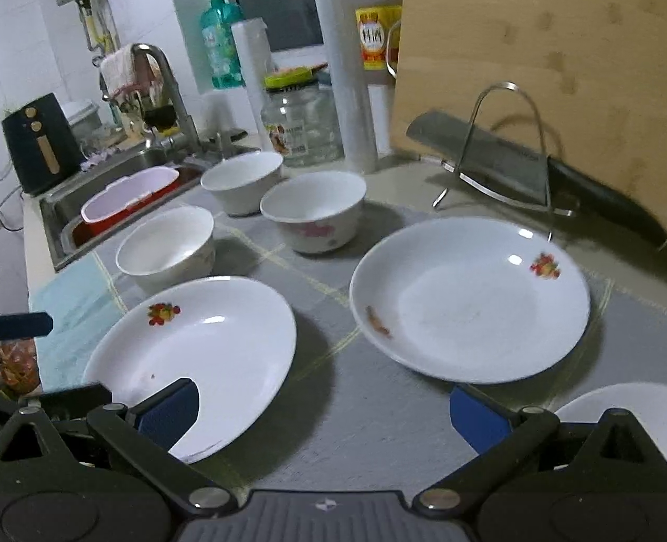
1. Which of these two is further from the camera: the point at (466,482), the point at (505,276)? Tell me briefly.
I think the point at (505,276).
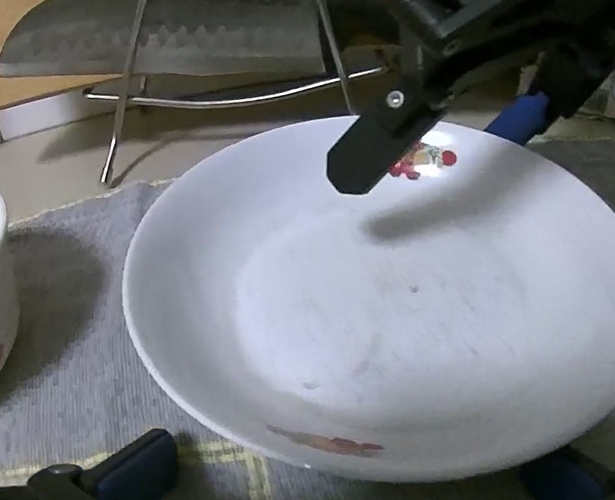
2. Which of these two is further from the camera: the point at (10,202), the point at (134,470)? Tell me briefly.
I think the point at (10,202).
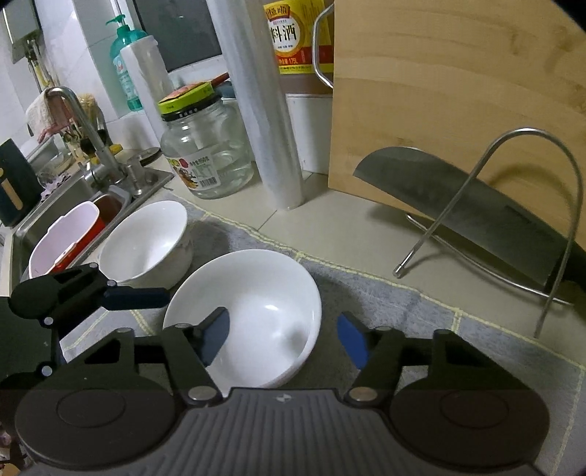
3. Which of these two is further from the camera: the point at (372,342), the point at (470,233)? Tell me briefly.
I think the point at (470,233).
